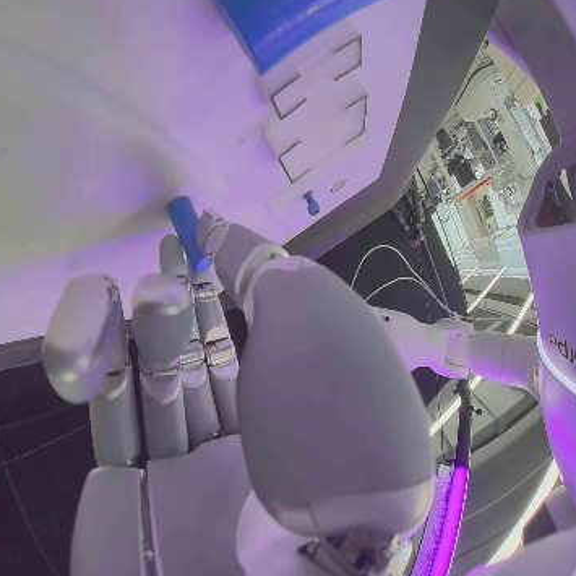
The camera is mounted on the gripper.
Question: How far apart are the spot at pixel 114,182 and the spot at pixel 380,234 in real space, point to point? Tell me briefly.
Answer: 0.813m or so.

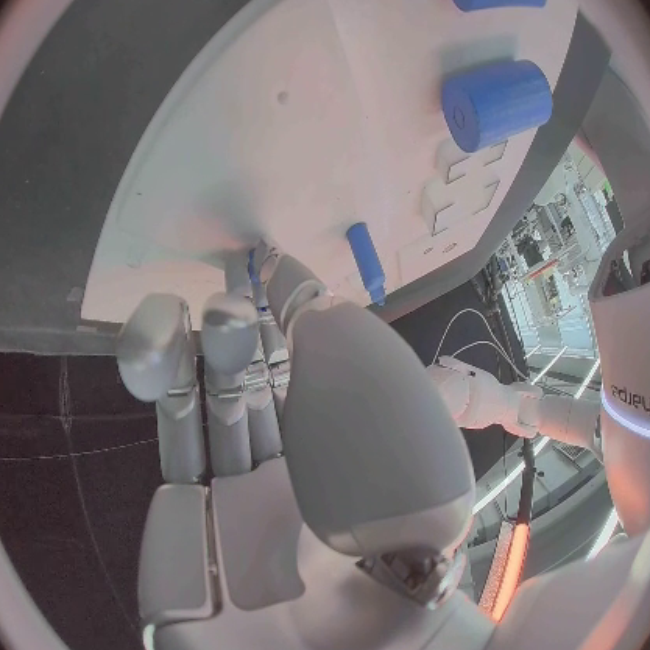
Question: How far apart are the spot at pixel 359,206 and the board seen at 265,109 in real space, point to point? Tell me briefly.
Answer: 0.090m or so.

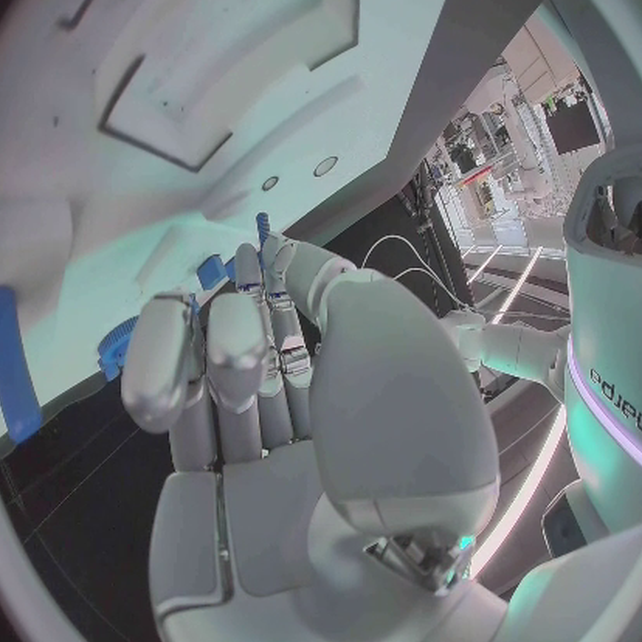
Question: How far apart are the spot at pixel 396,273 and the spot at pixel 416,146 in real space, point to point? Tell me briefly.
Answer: 0.447m or so.

